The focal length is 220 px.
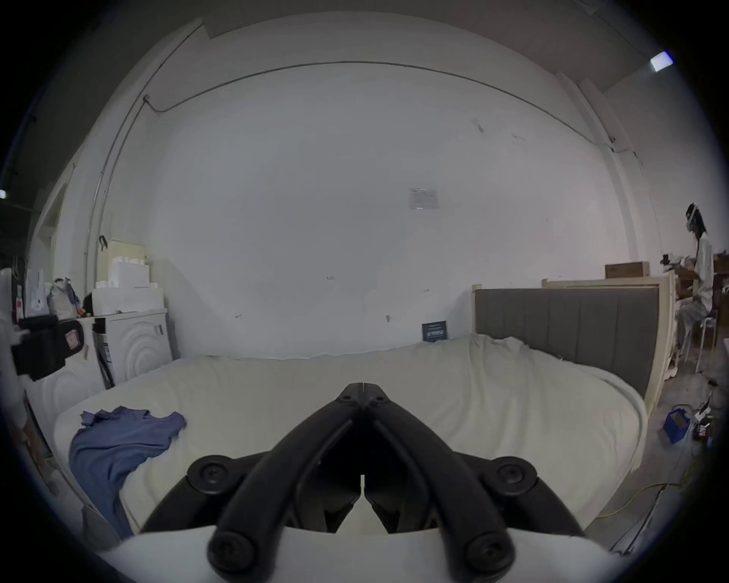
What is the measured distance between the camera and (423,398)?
61.3cm

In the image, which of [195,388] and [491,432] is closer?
[491,432]

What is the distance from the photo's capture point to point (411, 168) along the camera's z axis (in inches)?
53.94

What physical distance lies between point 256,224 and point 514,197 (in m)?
2.06

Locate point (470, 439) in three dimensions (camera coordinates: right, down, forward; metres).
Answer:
(0.244, 0.342, 0.382)

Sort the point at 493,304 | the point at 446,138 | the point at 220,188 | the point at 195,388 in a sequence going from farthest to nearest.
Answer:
the point at 446,138 > the point at 220,188 > the point at 493,304 > the point at 195,388

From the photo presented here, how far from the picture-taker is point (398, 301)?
1.35m

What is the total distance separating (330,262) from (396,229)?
18.58 inches

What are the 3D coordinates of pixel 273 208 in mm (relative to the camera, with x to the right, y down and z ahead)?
(-608, -551, 1285)

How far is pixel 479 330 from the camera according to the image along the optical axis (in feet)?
4.02

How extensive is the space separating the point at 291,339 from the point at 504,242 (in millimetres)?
1710

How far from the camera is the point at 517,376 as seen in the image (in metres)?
0.59

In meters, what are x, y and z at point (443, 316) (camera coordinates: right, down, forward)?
(0.530, 0.168, 1.378)

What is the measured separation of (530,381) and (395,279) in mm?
972

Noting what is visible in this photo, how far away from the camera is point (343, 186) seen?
1.33 meters

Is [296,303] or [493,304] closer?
[493,304]

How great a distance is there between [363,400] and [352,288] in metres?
1.24

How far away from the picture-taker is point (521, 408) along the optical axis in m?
0.43

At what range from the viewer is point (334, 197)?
52.05 inches

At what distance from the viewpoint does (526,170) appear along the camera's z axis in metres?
1.48

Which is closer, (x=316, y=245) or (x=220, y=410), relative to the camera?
(x=220, y=410)

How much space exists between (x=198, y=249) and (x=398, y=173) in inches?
60.49

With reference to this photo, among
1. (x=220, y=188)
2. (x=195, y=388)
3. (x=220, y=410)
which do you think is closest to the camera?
(x=220, y=410)
